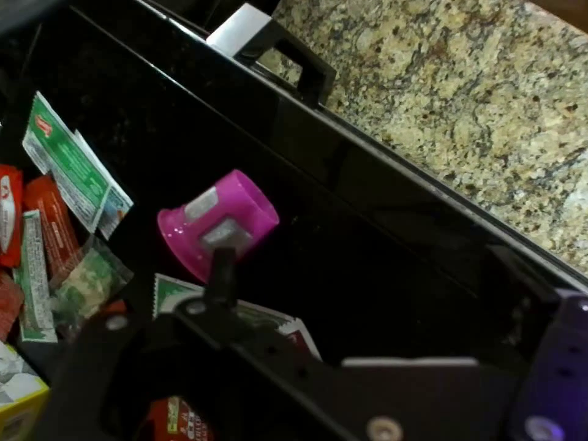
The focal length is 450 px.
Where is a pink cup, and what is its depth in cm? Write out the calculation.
Pixel: (228, 218)
Edges: (199, 195), (241, 256)
Size in pixels = √((241 - 199)² + (256 - 195)²) = 74 px
Physical size ≈ 3.6 cm
Distance from the camera = focal length · physical size / size in pixels = 450 · 3.6 / 74 = 21.9 cm
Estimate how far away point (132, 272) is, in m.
0.29
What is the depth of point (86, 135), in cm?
29.6
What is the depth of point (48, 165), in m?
0.31
